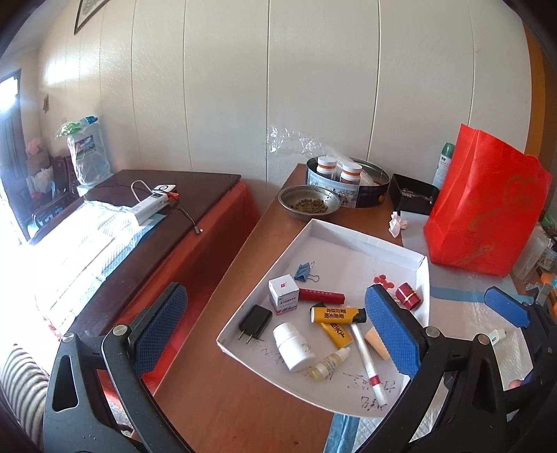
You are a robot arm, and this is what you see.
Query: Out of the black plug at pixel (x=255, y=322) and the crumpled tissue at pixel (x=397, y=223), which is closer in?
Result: the black plug
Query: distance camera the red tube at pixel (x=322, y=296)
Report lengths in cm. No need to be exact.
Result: 31 centimeters
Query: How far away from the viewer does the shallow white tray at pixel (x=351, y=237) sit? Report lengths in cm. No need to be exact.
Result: 41 centimeters
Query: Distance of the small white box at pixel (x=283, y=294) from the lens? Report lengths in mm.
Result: 269 millimeters
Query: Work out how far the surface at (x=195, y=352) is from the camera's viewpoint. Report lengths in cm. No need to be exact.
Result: 24 centimeters
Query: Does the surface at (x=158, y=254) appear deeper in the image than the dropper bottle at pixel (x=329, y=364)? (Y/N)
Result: Y
